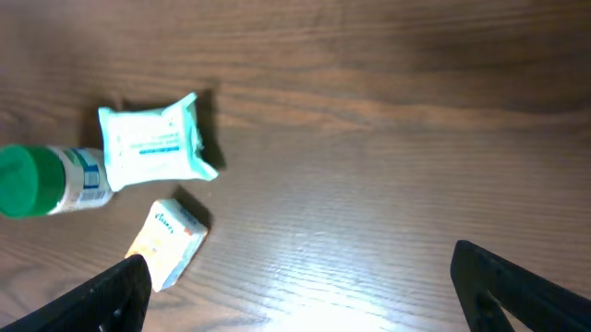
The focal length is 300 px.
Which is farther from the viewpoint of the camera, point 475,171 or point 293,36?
point 293,36

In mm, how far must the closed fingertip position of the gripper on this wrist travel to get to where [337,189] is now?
165

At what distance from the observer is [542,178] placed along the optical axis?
0.209 m

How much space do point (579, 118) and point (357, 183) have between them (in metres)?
0.157

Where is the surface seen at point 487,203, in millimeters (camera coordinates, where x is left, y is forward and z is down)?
(-144, 220, 29)

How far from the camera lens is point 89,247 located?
346 millimetres

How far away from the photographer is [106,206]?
33.7 cm

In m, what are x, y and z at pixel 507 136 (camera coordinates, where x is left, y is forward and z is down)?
(-0.156, 0.216, -0.020)

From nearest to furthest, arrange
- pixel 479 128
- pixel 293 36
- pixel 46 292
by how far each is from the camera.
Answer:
pixel 479 128 → pixel 293 36 → pixel 46 292

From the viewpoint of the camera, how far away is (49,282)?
0.367 meters

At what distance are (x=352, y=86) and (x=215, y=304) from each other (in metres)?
0.243

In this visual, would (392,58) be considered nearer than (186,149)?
Yes

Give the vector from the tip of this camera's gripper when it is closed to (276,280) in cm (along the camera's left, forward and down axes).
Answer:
(1.5, 17.8, 7.1)

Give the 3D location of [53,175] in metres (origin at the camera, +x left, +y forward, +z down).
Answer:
(0.213, 0.264, 0.010)

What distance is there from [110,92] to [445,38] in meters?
0.340

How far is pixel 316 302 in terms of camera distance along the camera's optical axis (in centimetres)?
26.1

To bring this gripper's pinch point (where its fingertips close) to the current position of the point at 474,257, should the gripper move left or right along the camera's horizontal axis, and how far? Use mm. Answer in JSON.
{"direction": "right", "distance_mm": 51}

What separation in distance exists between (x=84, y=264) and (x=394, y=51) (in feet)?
1.321

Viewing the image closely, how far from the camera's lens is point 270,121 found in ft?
0.900

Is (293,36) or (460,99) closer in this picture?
(460,99)

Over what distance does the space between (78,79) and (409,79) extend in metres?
0.367

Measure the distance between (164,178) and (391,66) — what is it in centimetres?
22.4

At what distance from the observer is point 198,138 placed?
27.1 centimetres

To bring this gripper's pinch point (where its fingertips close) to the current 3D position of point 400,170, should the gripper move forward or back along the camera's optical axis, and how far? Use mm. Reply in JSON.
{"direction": "forward", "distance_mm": 144}

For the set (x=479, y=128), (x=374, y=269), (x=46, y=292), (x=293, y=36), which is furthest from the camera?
(x=46, y=292)

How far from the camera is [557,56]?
8.13 inches

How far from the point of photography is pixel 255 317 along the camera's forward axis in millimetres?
279
